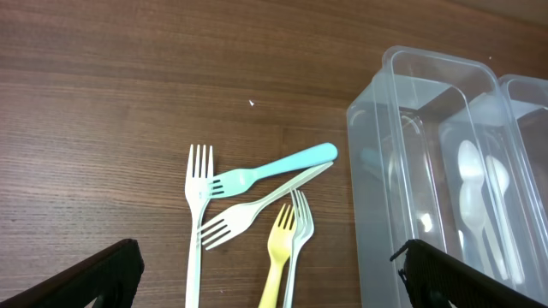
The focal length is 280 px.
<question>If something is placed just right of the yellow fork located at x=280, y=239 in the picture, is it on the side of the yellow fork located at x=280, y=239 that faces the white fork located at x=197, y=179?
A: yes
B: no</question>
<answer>B</answer>
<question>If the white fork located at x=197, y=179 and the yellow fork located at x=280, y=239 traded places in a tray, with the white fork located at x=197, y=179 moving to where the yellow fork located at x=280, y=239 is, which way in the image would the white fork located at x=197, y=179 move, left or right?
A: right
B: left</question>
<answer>A</answer>
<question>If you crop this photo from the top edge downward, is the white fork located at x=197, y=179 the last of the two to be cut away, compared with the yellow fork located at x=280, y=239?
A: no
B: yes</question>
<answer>A</answer>
